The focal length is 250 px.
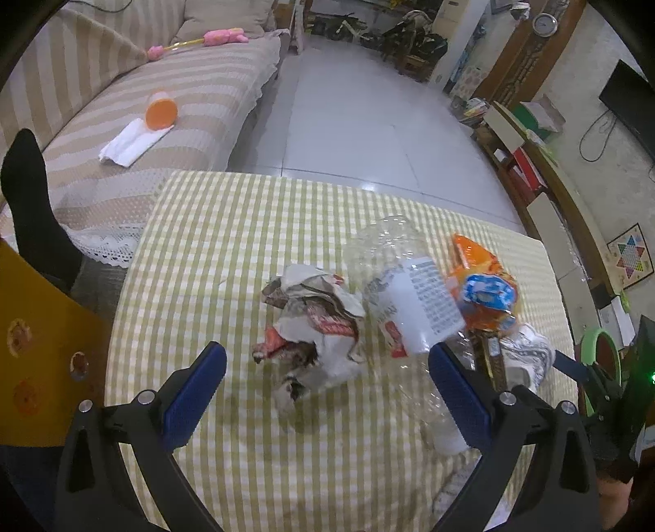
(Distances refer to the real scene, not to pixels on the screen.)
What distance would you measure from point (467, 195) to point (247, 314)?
4.243 ft

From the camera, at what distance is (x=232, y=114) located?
0.401 metres

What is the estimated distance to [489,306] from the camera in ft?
0.452

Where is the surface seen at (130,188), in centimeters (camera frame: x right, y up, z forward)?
(-26.7, 11.8, 24.8)

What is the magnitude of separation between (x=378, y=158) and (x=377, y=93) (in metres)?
0.967

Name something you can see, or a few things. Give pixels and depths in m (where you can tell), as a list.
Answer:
- clear plastic bottle (393, 287)
- crumpled paper wad (315, 327): 0.106 m
- striped sofa (123, 82)
- orange-capped container (162, 113): 0.283 m

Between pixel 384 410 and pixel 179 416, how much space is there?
0.136 m

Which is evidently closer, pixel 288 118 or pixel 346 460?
pixel 346 460

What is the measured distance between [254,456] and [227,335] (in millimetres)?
82

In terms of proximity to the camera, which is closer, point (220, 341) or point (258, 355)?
point (258, 355)

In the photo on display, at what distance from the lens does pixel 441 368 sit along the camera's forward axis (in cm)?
9.2

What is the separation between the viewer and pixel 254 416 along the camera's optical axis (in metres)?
0.134

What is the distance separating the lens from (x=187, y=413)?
0.066 meters

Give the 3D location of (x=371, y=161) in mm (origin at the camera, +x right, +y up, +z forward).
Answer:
(196, 502, 1018)

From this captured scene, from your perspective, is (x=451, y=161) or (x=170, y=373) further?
(x=451, y=161)

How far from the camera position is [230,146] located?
42.1 cm

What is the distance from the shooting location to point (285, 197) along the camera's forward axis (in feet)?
0.717

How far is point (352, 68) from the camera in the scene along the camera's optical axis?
1.767 meters
